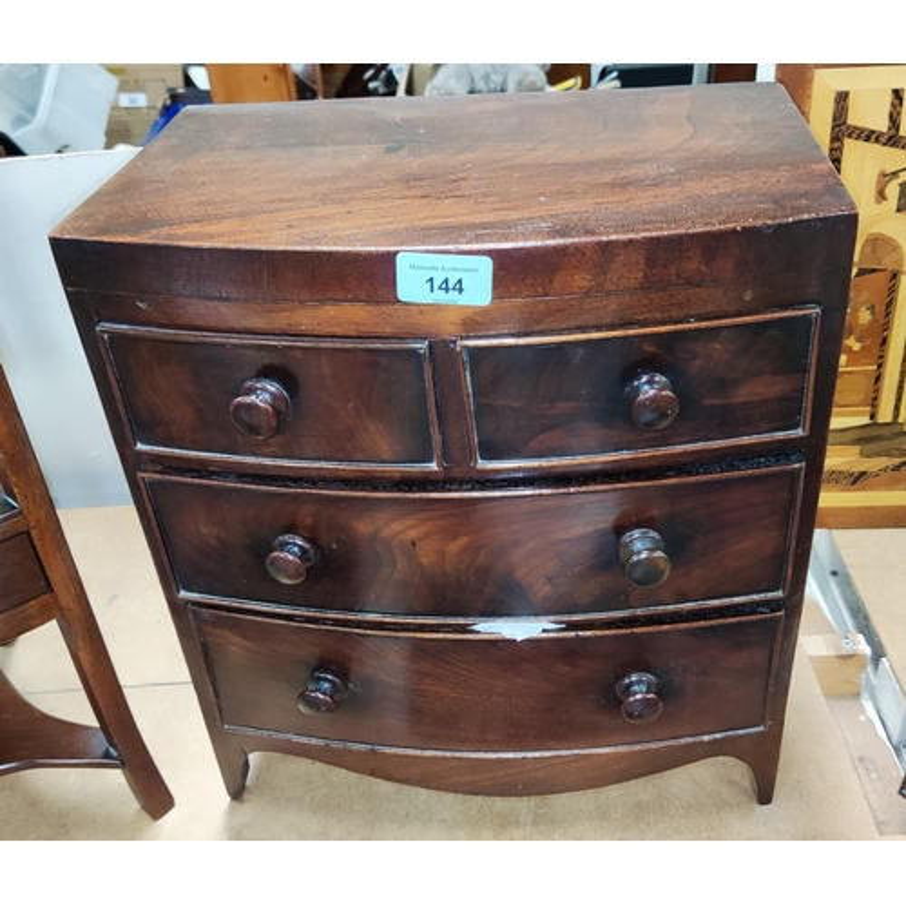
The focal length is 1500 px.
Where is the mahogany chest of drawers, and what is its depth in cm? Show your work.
Pixel: (475, 423)
Edge pixels: (73, 308), (812, 515)
Apparent span = √((812 − 73)² + (515 − 308)²) = 767 px
Real span ≈ 36.0 cm
Depth = focal length × real span ÷ apparent span = 1500 × 36.0 ÷ 767 = 70.4 cm
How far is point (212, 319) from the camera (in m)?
0.666
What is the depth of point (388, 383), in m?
0.672
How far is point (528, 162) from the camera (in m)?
0.704
